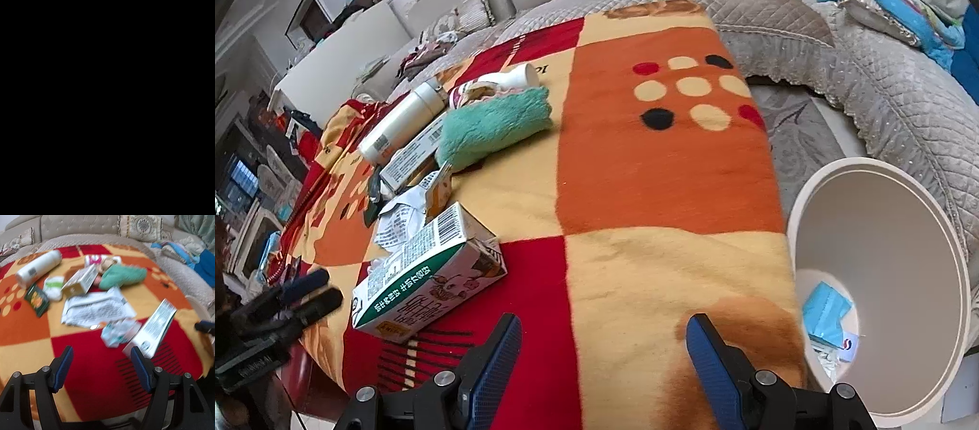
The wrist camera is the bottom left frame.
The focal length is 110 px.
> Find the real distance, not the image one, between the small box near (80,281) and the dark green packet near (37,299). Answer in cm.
The actual distance between the small box near (80,281) and the dark green packet near (37,299) is close to 10.3 centimetres.
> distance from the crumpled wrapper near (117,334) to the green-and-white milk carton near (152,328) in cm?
A string stretched from the crumpled wrapper near (117,334) to the green-and-white milk carton near (152,328) would measure 5.4 centimetres.
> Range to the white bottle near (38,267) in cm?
The scene depth at the white bottle near (38,267) is 22.9 centimetres.
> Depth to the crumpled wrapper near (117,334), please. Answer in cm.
The distance from the camera to the crumpled wrapper near (117,334) is 16.4 centimetres.
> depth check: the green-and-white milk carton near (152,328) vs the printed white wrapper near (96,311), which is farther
In terms of distance to the camera, between the green-and-white milk carton near (152,328) and the printed white wrapper near (96,311) the larger belongs to the printed white wrapper.
